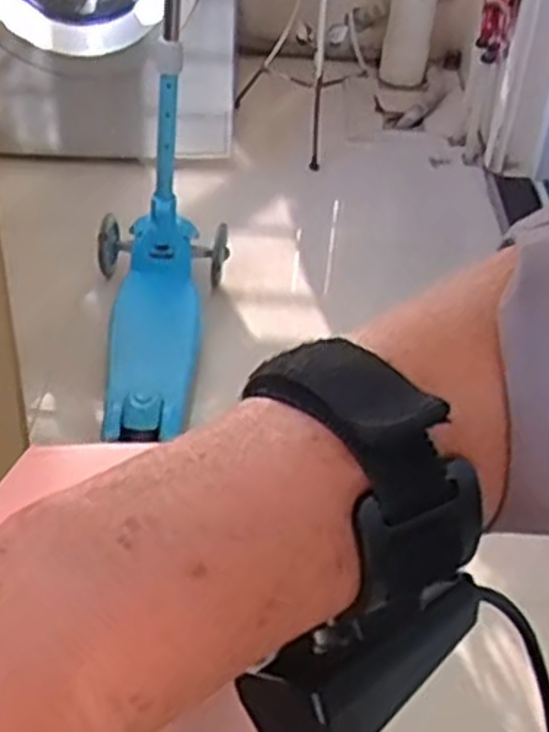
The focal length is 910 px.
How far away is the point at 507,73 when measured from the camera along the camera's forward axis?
1.737m

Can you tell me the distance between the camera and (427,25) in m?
1.998

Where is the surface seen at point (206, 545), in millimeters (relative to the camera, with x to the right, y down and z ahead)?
(-14, 37, 191)

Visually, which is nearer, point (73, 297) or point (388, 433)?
point (388, 433)

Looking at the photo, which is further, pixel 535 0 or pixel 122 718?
pixel 535 0

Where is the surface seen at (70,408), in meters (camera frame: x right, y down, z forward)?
(-0.473, 0.097, 2.124)

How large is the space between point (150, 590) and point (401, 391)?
2.93 inches

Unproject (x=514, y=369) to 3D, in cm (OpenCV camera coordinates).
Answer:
(6.0, 0.1, 23.1)

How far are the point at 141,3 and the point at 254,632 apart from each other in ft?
5.246

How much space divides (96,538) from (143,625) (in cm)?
2.1

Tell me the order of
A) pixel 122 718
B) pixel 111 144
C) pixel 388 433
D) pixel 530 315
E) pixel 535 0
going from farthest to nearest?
1. pixel 111 144
2. pixel 535 0
3. pixel 530 315
4. pixel 388 433
5. pixel 122 718

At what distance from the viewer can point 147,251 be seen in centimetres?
144.2

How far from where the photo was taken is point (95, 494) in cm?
20.4

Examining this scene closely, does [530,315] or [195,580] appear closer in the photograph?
[195,580]

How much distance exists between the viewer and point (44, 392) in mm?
2116

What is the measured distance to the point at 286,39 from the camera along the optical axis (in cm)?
191.6

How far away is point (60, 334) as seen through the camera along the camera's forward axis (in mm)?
2036

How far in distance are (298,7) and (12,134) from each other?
2.091 ft

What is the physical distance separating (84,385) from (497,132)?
1058mm

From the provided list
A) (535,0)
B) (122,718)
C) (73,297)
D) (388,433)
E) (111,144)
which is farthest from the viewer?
(73,297)

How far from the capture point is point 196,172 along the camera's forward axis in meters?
1.683

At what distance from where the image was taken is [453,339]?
23.4 cm

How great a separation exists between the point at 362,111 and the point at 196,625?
6.074 ft
